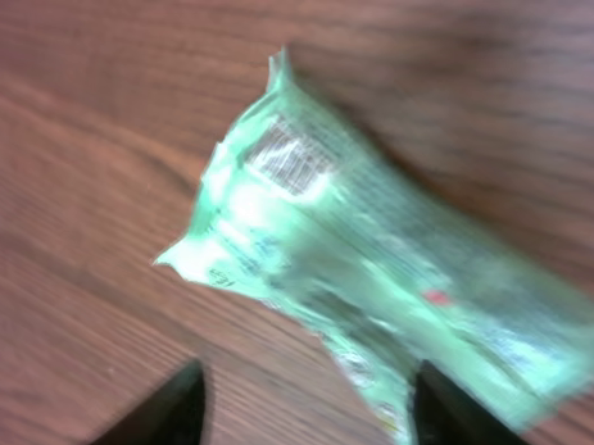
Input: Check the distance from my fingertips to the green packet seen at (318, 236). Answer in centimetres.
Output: Close to 4.2 centimetres.
